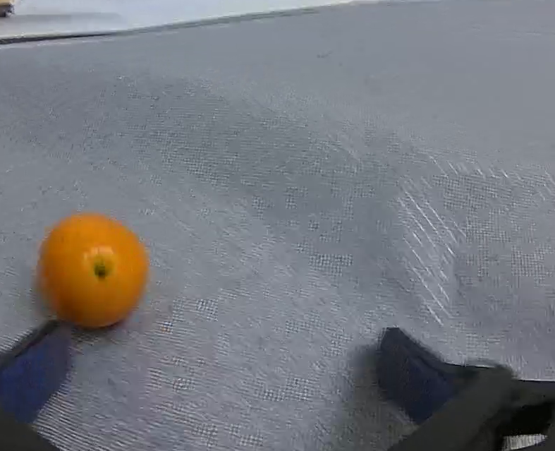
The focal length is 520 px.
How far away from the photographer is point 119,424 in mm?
121

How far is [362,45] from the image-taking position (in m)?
0.312

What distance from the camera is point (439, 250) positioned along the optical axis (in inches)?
6.93

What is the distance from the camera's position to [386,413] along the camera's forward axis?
131 millimetres

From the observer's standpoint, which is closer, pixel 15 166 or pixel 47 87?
pixel 15 166

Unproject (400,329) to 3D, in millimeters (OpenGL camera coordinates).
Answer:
(34, -28, -139)

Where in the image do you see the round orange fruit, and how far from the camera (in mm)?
(93,268), 134 mm

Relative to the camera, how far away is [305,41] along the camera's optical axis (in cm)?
30.5

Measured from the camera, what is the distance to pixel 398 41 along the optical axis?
0.325 metres

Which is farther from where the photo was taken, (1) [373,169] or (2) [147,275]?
(1) [373,169]

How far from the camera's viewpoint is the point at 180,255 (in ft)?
0.546

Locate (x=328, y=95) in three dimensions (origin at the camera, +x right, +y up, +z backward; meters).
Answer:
(0.025, 0.063, -0.253)

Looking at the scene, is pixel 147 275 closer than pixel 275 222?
Yes

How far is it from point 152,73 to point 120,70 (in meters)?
0.017

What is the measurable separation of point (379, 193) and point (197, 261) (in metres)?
0.075

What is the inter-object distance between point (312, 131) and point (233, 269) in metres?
0.087

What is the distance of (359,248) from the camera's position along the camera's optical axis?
175mm

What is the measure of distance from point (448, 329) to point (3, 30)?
25.9 cm
